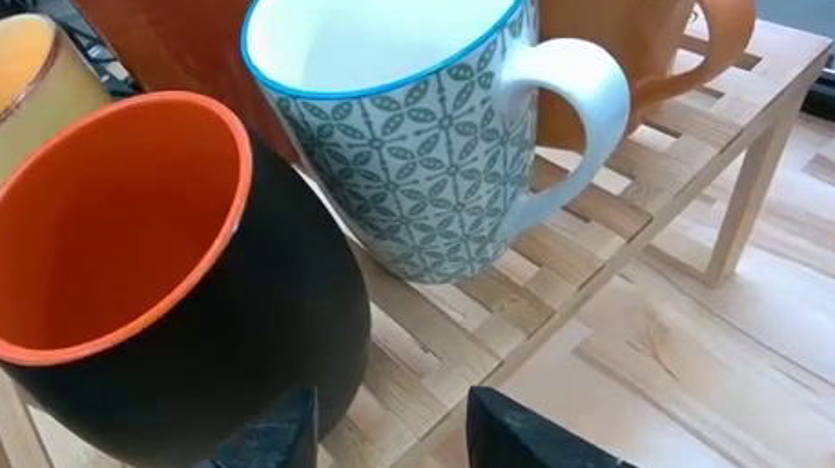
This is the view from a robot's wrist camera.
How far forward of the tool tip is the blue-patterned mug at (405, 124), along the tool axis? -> I'd say 2.6 inches.
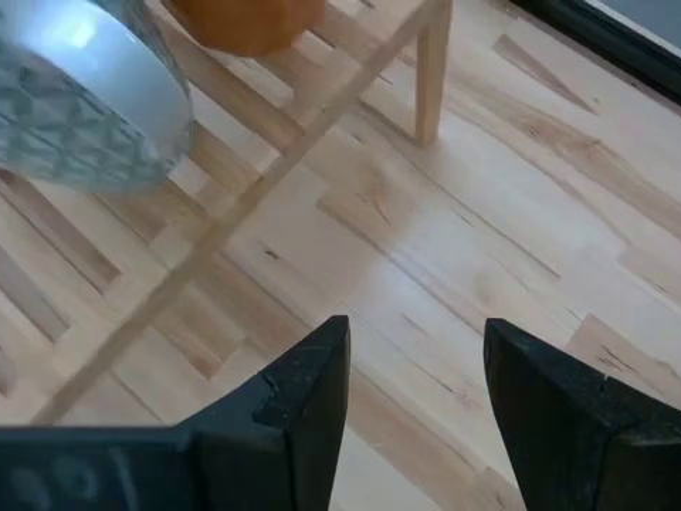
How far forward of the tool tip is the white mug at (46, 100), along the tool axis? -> I'd say 1.4 inches.
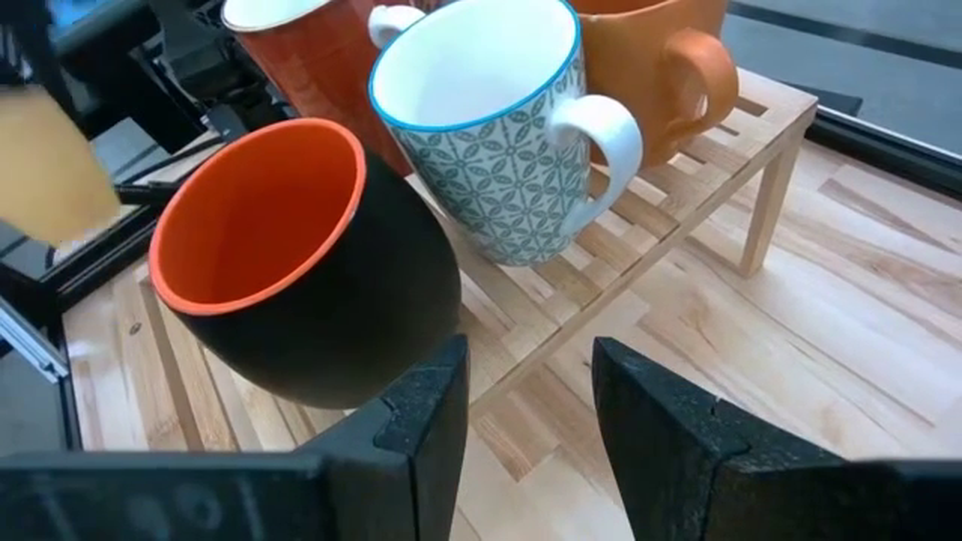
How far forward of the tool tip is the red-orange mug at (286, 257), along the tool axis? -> I'd say 4.7 inches.
